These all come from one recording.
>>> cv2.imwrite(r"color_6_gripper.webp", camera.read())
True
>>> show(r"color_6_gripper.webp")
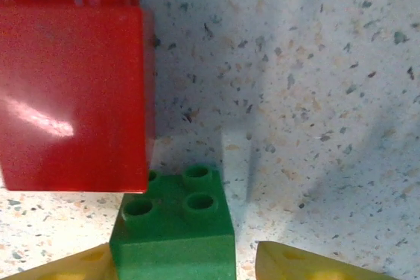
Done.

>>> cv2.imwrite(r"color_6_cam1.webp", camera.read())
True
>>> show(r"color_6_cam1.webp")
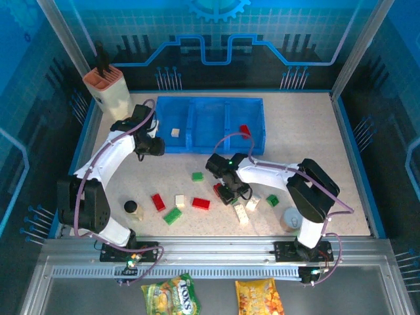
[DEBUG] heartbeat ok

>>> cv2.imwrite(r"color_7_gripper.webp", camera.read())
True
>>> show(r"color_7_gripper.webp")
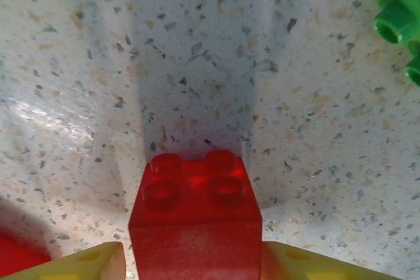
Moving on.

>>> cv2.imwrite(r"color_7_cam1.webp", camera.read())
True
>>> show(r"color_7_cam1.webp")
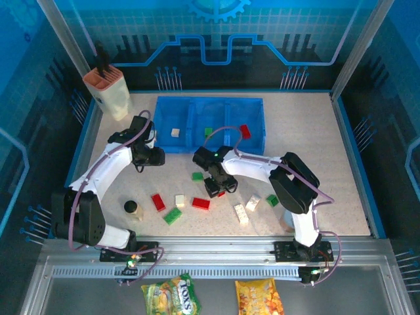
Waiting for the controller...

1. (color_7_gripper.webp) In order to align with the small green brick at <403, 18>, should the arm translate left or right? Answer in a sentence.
It's right for the small green brick at <403, 18>.
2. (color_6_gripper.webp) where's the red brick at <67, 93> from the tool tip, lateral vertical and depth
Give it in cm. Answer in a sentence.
You'd move 2.5 cm left, 5.7 cm up and 1.3 cm back.
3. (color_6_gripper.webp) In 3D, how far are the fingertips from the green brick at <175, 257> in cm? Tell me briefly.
1.9 cm.
